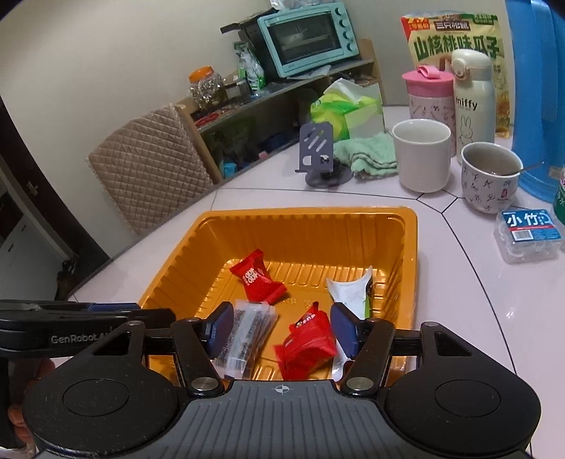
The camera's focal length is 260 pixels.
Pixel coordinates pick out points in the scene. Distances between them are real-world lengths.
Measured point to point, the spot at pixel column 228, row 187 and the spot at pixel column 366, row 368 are 51 cm apart.
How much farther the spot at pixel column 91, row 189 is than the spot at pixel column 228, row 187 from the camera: 53 cm.
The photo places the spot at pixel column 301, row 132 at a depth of 40 cm.
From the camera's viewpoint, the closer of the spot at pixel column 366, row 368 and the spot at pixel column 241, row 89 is the spot at pixel column 366, row 368.
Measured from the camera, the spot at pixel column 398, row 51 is 84 cm away.
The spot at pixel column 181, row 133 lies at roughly 94 cm from the camera.
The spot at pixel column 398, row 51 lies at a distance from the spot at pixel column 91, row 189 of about 159 cm.
